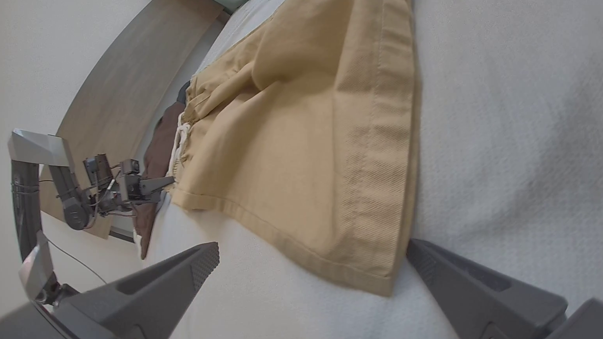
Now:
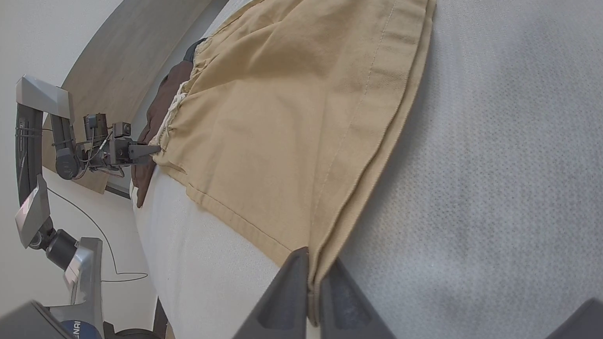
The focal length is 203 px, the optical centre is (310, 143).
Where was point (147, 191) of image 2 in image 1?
[150, 242]
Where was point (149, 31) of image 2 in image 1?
[142, 71]
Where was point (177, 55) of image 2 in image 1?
[171, 94]
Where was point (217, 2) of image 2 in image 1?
[208, 36]
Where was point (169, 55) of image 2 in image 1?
[164, 94]
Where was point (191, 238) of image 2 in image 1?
[197, 313]
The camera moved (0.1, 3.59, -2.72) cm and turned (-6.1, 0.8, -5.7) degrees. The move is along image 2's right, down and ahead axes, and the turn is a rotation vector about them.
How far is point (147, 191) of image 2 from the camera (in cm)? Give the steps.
Same point in image 1: (150, 242)
Lens distortion: too large to triangulate
Depth by eye ≈ 41.4 cm
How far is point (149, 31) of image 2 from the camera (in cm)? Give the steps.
Same point in image 1: (142, 71)
Lens distortion: too large to triangulate
Depth by eye ≈ 77.2 cm
